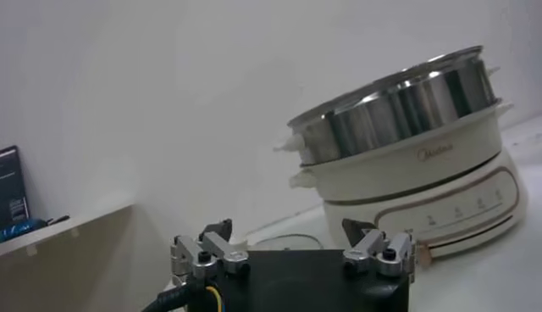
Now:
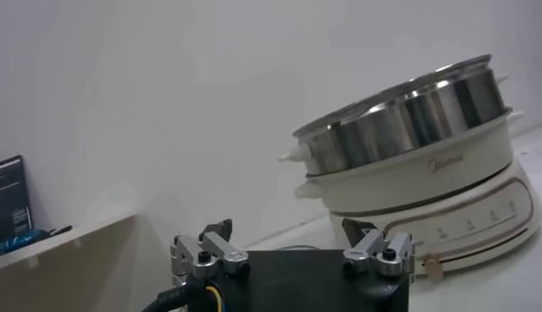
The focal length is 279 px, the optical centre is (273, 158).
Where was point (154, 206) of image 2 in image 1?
[151, 196]
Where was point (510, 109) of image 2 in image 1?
[499, 100]
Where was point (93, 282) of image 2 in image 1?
[91, 271]
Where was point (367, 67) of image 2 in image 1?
[363, 57]
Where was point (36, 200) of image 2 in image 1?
[33, 190]
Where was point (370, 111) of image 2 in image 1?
[363, 101]
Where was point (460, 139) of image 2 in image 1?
[450, 128]
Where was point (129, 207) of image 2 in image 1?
[126, 197]
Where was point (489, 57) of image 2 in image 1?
[480, 48]
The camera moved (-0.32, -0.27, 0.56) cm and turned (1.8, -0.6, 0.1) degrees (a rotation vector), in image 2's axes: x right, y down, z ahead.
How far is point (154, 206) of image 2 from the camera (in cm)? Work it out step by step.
Match in image 1: (151, 196)
Lens distortion: small
Corrected for the turn = (151, 196) rotated by (-1.8, 0.6, -0.1) degrees = (154, 205)
Shift in y = 205 - 206 = -1 px, too small to triangulate
Estimated depth ≈ 75.3 cm
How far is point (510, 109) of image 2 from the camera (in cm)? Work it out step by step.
Match in image 1: (499, 100)
Lens distortion: small
Corrected for the turn = (499, 100) rotated by (-1.8, 0.6, -0.1) degrees = (502, 108)
Shift in x = 502 - 510 = -8 px, too small to triangulate
Estimated depth ≈ 33.4 cm
